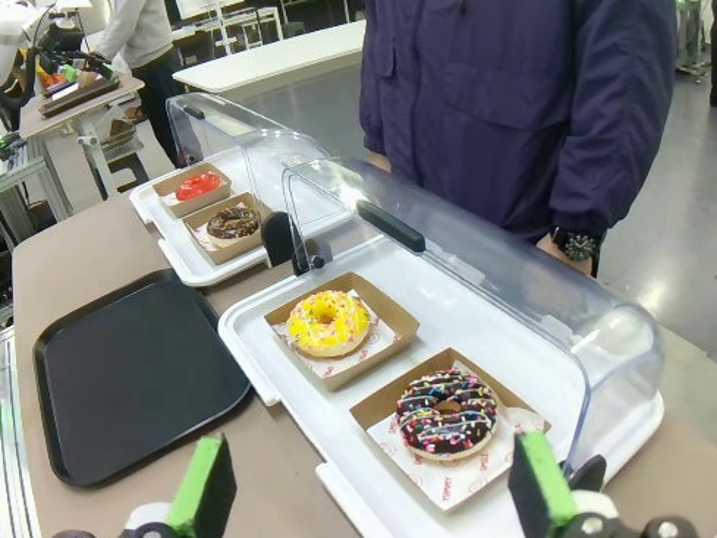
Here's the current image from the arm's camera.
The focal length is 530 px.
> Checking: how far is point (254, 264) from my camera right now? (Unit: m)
0.771 m.
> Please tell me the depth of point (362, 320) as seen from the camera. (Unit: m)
Somewhere near 0.592 m.
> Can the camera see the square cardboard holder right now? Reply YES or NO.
YES
